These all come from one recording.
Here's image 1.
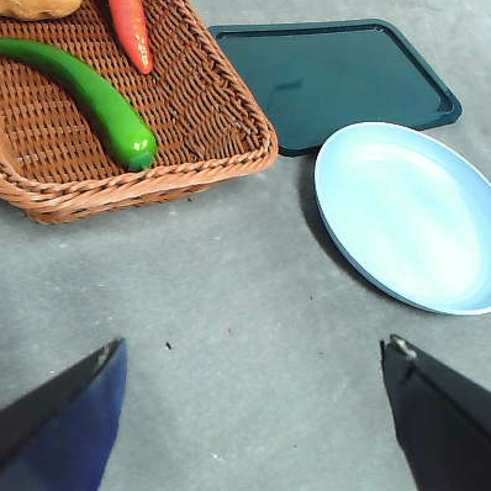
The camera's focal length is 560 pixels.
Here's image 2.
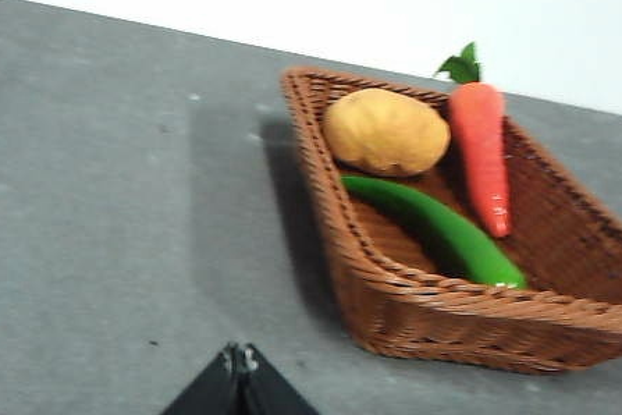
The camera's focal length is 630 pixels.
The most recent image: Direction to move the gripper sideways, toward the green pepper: right.
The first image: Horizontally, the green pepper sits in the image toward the left.
